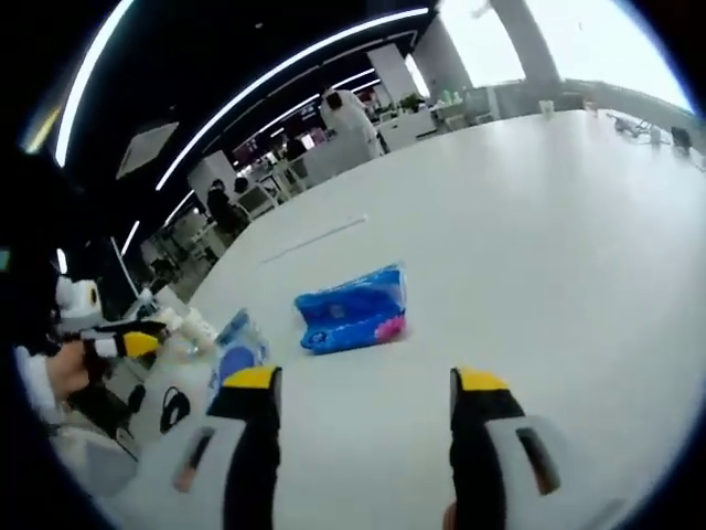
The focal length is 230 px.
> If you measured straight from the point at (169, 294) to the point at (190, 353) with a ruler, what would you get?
187.9 cm
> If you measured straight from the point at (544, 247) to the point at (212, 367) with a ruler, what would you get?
53.4 cm
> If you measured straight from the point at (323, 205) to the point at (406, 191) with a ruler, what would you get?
30.1 cm
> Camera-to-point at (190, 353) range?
39.9 cm
